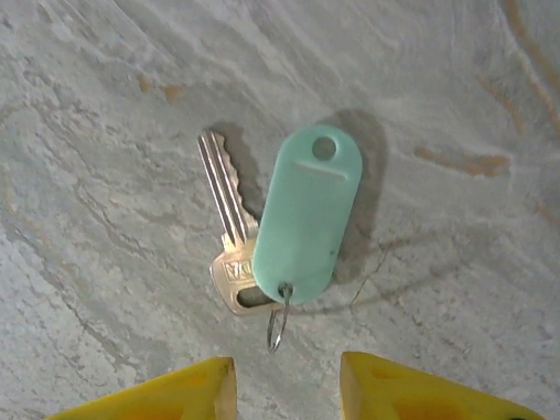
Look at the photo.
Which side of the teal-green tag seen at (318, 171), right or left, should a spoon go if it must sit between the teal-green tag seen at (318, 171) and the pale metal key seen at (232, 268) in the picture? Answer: left
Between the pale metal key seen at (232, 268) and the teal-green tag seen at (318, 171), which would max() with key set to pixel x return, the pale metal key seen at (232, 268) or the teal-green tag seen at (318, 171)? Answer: the teal-green tag
